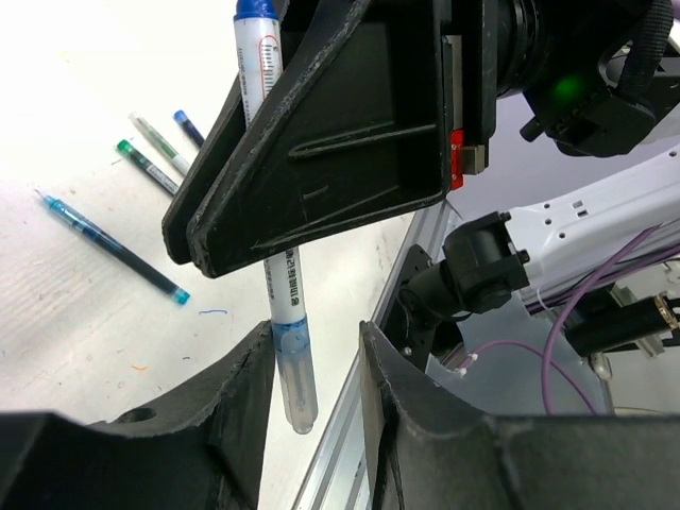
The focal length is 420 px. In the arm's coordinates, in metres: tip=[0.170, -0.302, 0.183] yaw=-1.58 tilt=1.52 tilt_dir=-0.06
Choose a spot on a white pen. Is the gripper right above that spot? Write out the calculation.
White pen: pixel (256, 20)
Going straight down, the gripper lands at: (151, 433)
Offset right in the picture ≈ -0.066 m (measured in the arm's xy plane; from this camera angle, the point appears right of the landing spot)
Offset up in the picture ≈ 0.041 m
Picture right, in the arm's axes = (cos(yaw), sin(yaw)) = (cos(-1.58), sin(-1.58)) = (-0.009, -1.000)
Picture up, in the arm's axes = (-sin(yaw), cos(yaw)) = (1.000, -0.009)
Move = offset right * picture right + offset up * picture up = -0.066 * (-0.009, -1.000) + 0.041 * (1.000, -0.009) = (0.042, 0.066) m
Goal = tip + move = (0.170, -0.302) + (0.042, 0.066) = (0.212, -0.236) m
Length of the move = sqrt(0.042^2 + 0.066^2) = 0.078 m
Lined up (within 0.02 m)? 0.078 >= 0.02, so no
